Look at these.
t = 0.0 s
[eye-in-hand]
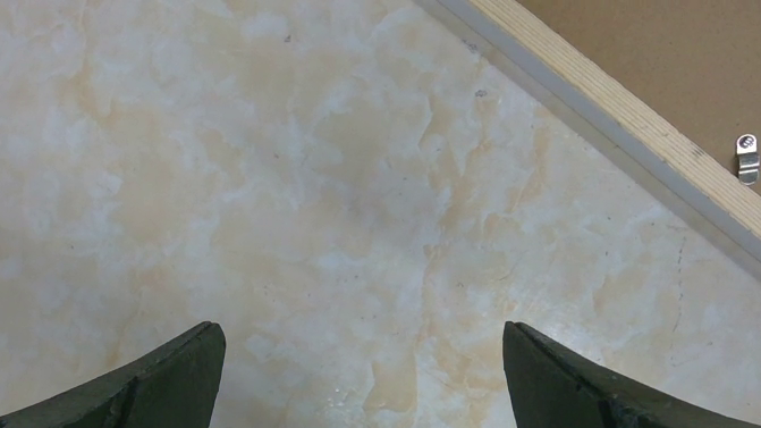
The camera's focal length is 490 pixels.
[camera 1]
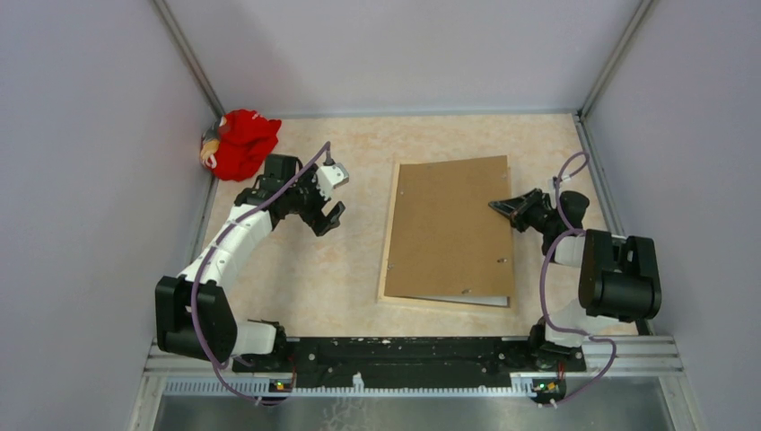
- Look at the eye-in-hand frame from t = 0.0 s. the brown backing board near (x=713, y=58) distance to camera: 9 inches
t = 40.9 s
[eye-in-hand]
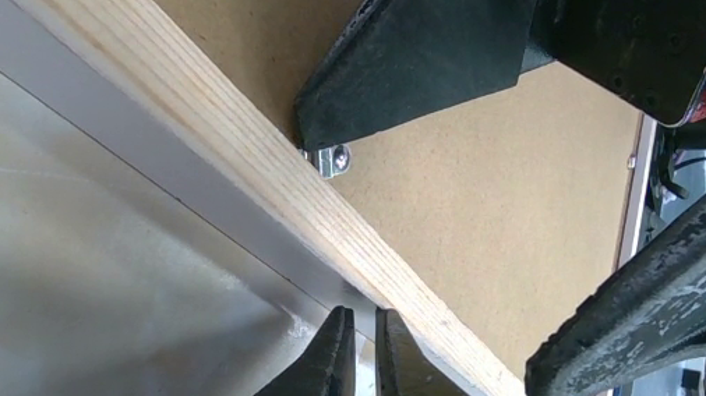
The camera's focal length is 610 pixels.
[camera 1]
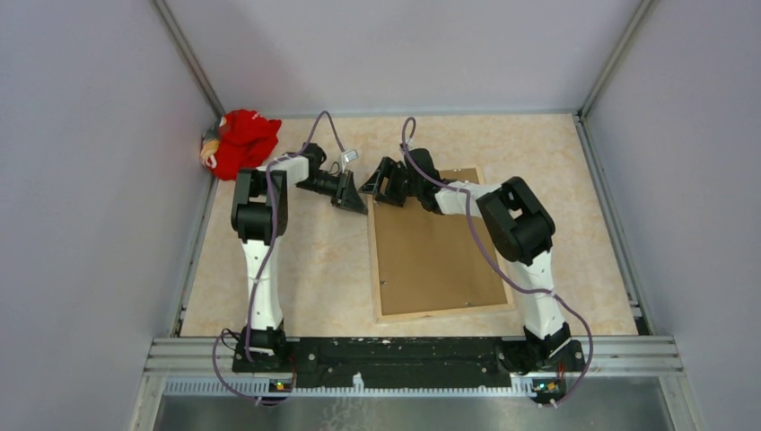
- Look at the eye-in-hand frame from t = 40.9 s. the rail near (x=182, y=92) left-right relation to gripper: left
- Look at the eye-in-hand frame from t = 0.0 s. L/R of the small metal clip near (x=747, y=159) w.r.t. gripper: right
